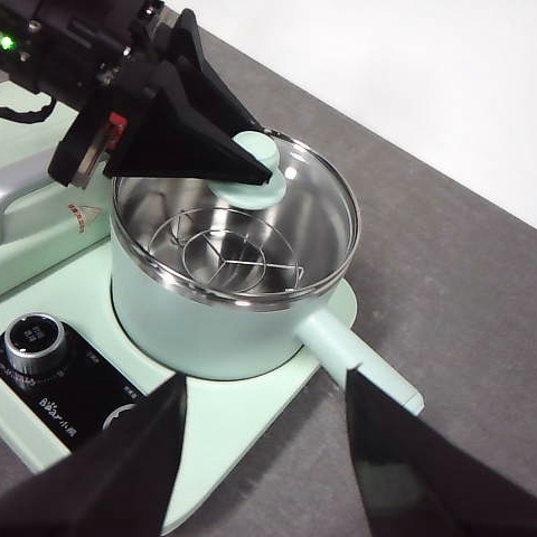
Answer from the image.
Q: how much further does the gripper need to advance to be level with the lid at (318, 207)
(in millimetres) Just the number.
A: 230
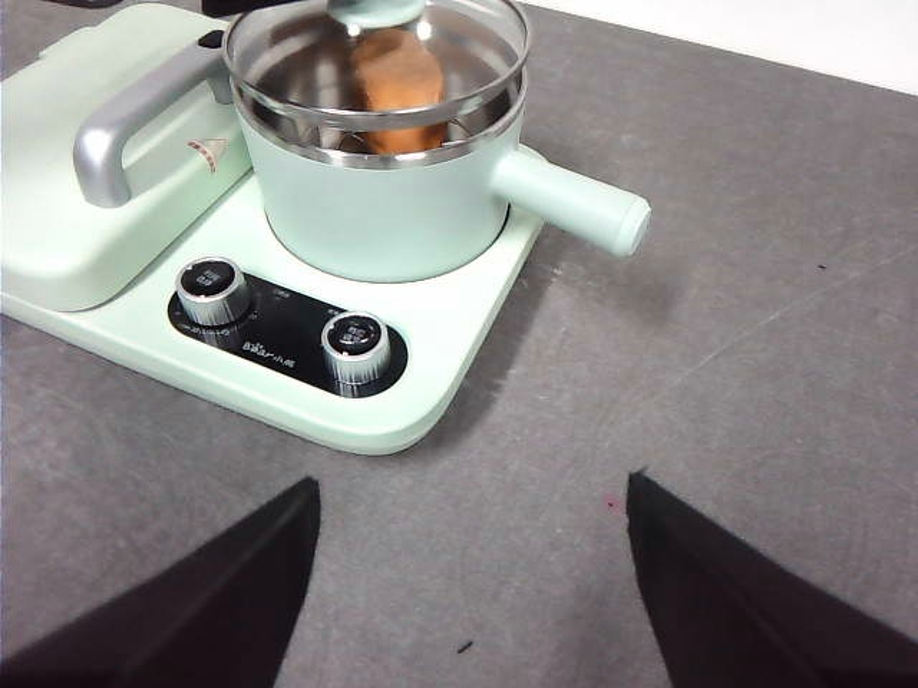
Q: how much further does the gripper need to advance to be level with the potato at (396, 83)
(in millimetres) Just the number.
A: 254
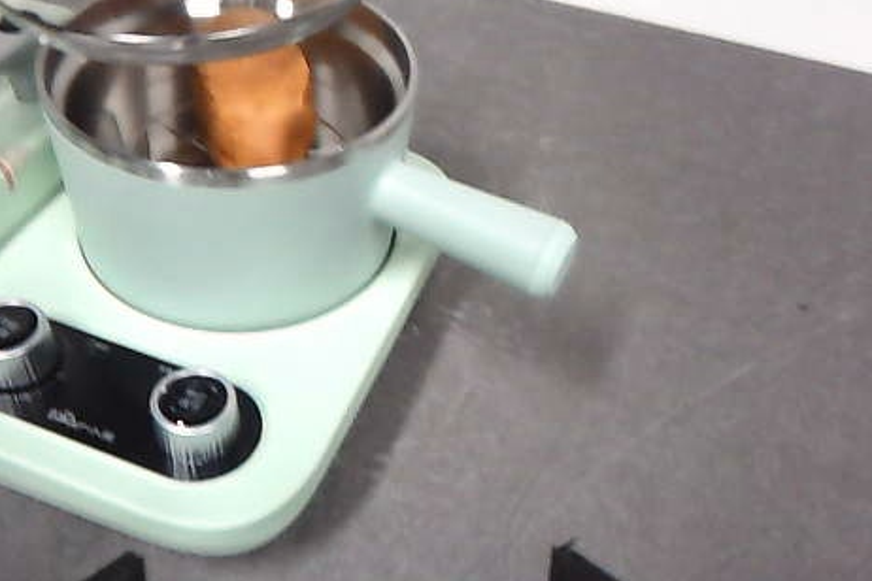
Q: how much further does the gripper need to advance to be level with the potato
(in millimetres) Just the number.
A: 264
